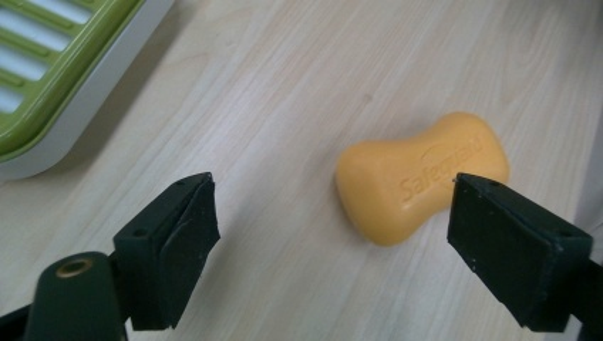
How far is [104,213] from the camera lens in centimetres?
13.5

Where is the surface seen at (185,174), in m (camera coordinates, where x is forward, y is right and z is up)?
(0.147, -0.055, -0.002)

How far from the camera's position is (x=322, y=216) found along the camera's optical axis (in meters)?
0.16

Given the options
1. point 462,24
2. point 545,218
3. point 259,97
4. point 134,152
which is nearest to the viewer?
point 545,218

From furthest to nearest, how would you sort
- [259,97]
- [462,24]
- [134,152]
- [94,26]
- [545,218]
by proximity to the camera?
1. [462,24]
2. [259,97]
3. [134,152]
4. [94,26]
5. [545,218]

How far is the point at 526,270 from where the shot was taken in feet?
0.22

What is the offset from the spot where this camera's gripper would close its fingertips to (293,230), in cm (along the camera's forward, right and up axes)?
(3.9, -1.4, -2.2)

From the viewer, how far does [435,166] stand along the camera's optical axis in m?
0.15

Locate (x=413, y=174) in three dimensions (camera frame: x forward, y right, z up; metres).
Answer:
(0.142, 0.051, -0.001)

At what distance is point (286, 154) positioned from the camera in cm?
16.2

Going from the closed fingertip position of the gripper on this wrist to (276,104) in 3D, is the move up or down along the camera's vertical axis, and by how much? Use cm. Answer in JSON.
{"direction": "up", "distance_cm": 4.4}

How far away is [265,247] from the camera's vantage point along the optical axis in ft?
0.48

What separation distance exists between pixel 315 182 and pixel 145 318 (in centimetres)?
10.7

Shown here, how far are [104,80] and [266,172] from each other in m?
0.08

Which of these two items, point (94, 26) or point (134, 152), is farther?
point (134, 152)

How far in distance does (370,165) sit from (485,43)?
155 mm

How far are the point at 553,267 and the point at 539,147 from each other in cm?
18.2

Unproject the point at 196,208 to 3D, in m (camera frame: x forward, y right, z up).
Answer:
(0.084, -0.029, -0.010)

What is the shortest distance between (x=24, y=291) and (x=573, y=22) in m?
0.39

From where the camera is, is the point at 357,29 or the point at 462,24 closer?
the point at 357,29

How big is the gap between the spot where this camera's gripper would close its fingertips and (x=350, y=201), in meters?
0.03

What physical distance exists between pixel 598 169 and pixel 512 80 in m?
0.08

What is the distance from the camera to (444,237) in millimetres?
171

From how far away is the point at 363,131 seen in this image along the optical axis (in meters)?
0.18

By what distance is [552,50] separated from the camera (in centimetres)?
23.4

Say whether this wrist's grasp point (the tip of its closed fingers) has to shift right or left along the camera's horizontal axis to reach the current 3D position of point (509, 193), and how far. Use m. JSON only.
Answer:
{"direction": "right", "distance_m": 0.045}

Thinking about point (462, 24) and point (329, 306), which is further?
point (462, 24)
